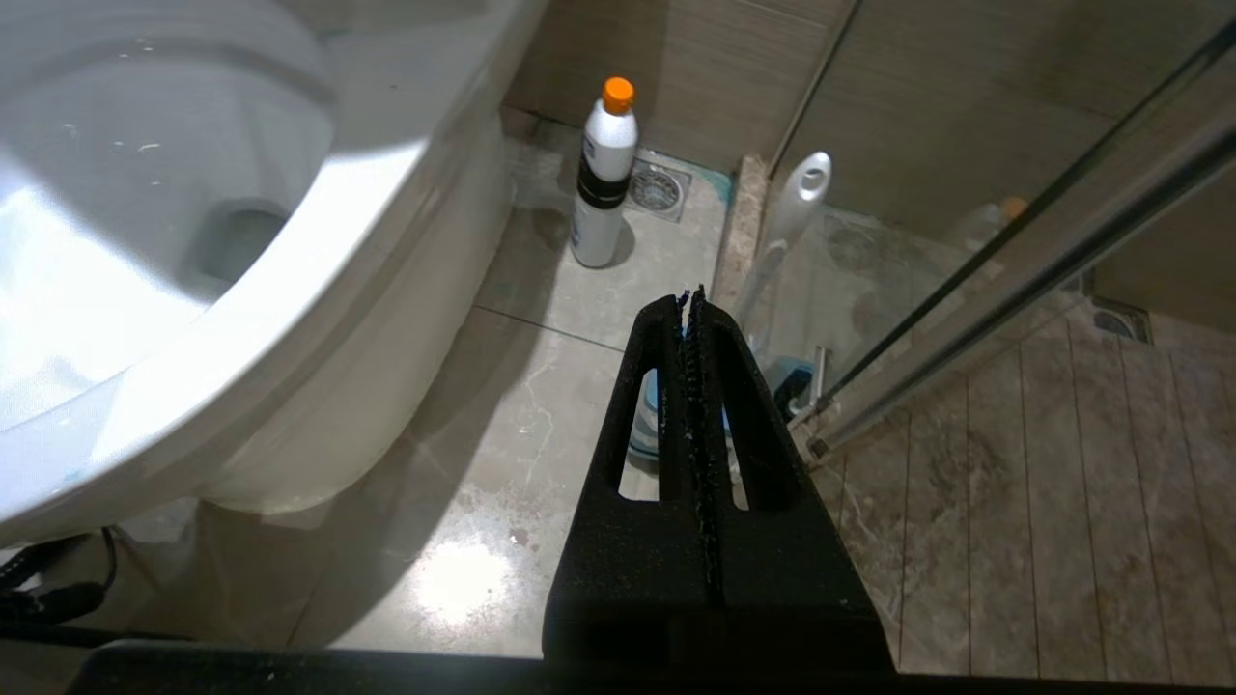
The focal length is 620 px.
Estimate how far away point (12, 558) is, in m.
0.579
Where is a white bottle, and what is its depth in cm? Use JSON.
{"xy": [611, 131], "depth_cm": 67.0}
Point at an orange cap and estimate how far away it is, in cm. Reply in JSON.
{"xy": [620, 90], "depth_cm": 65.2}
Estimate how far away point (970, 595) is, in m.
0.741
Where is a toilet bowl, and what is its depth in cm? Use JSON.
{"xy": [255, 191], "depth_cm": 56.1}
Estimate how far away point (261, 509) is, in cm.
63.0
